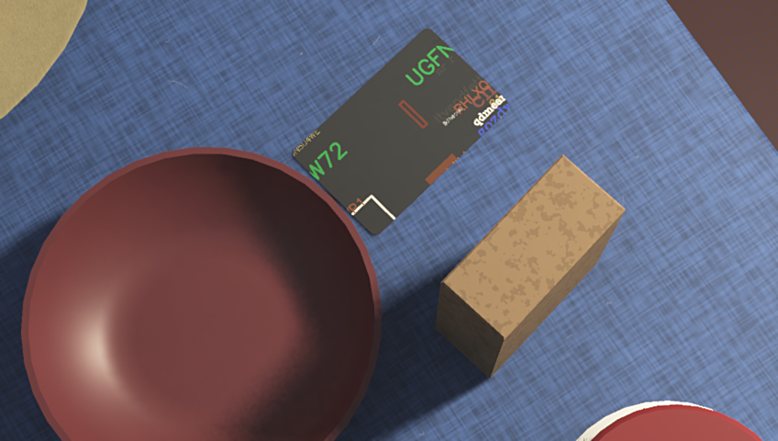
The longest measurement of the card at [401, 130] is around 9 centimetres.
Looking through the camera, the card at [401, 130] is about 71 centimetres away.
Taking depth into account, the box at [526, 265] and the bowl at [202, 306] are 16 centimetres apart.
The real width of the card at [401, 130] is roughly 5 centimetres.
